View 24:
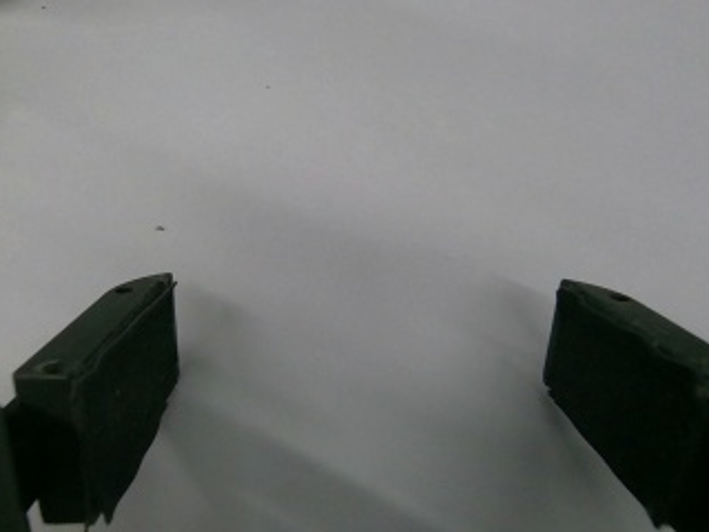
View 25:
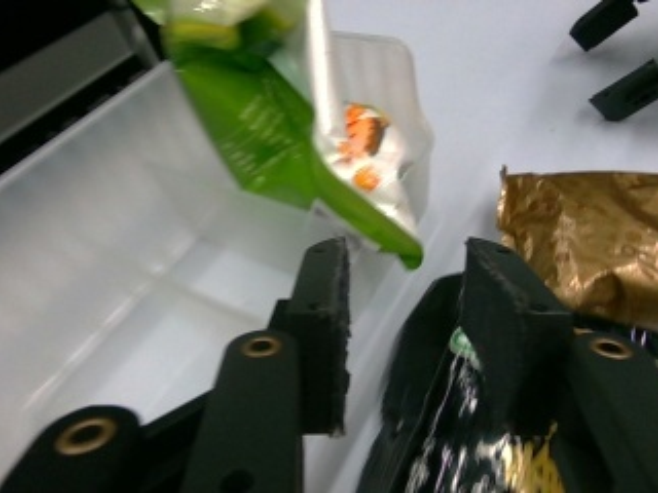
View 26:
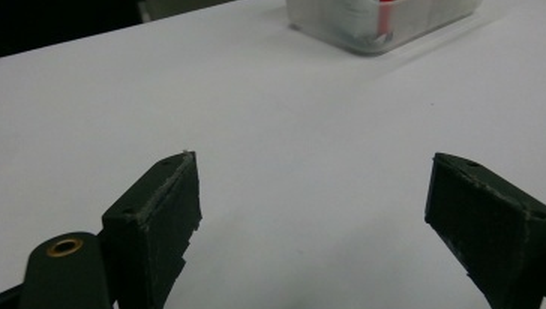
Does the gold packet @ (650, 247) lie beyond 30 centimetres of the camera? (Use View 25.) no
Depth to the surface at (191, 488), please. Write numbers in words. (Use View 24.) nine centimetres
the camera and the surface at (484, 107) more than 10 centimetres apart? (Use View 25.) yes
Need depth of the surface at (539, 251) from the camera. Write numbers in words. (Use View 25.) twenty centimetres
